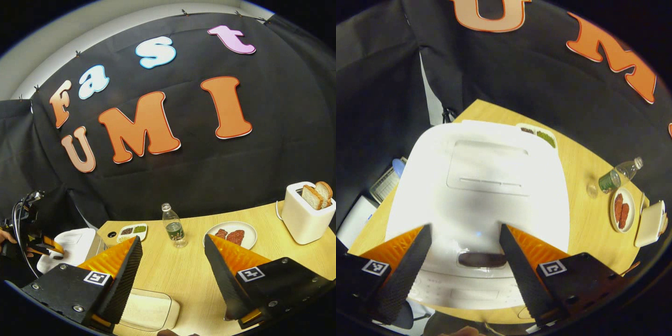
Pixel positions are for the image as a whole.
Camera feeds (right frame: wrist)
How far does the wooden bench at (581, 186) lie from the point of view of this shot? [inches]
Roughly 18.2 in from the viewpoint.
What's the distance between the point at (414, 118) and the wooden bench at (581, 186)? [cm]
About 100.4 cm.
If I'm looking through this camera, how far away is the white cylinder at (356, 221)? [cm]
Somewhere near 55.8 cm.
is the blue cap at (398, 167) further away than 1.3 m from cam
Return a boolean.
false
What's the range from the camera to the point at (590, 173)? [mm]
Somewhere near 502 mm.
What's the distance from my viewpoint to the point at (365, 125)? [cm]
43.1 cm or so.
